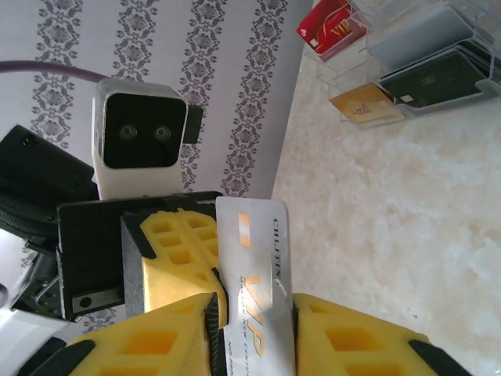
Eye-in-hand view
To grasp the tan-orange credit card near (x=365, y=103), the jaws have to slide right.
The fingertips would come level with the tan-orange credit card near (x=365, y=103) after a forward move of 29.7 centimeters.
